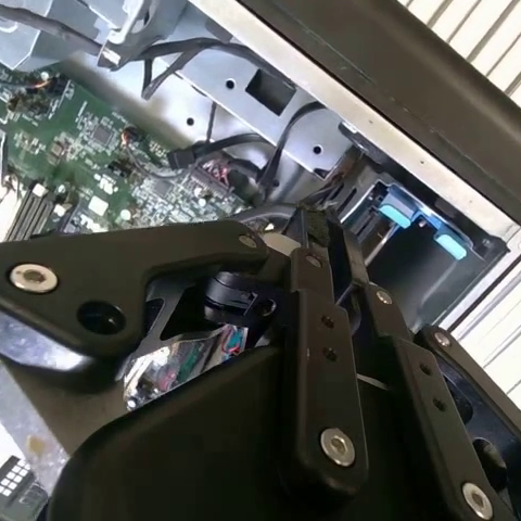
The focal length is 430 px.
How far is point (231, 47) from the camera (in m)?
0.223
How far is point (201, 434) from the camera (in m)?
0.063
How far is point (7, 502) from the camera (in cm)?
34.0
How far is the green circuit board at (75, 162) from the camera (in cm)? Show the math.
Actual size ≈ 8.4 cm
Edges: (55, 193), (112, 107)
Size in the image = sqrt((112 - 55)^2 + (193 - 107)^2) = 103 px
Distance from the camera = focal length * actual size / size in the image = 430 * 8.4 / 103 = 35.1 cm
